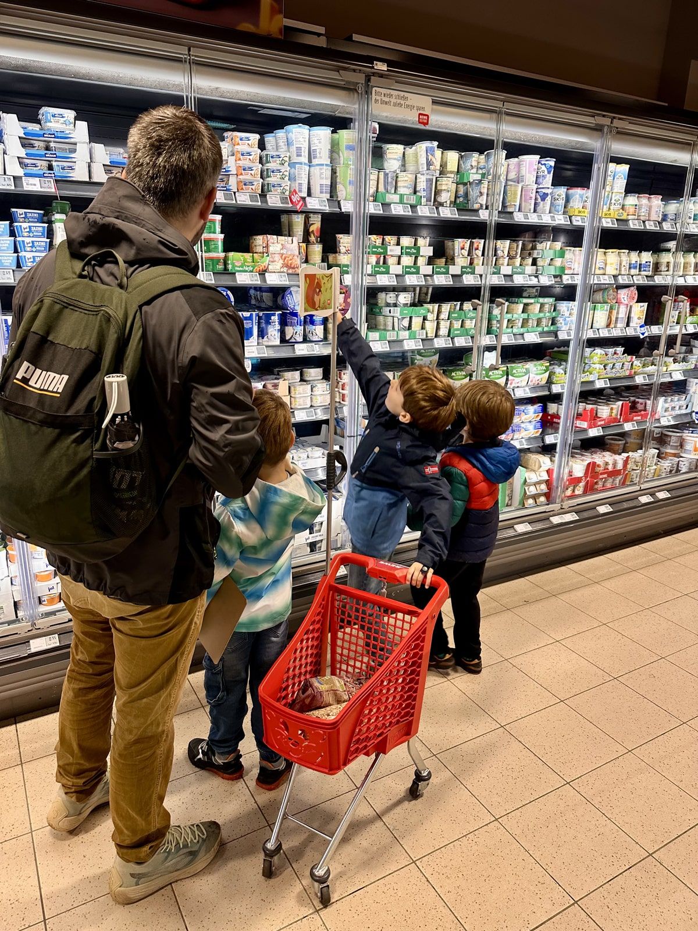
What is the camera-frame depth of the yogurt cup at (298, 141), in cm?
265.4
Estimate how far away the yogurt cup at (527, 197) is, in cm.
340.6
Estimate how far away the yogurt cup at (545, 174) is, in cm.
342.6
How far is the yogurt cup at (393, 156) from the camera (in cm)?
292.0
